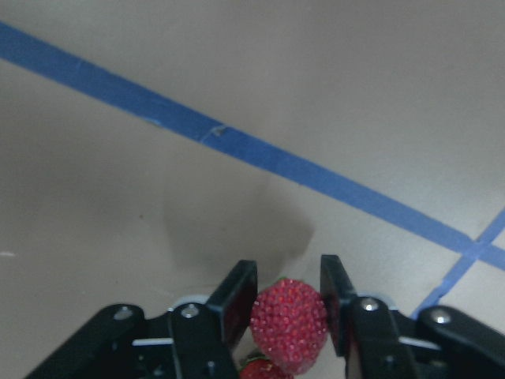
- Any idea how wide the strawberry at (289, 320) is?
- I'd say 2.9 centimetres.
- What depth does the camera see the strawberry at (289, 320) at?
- 12.9 centimetres, roughly.
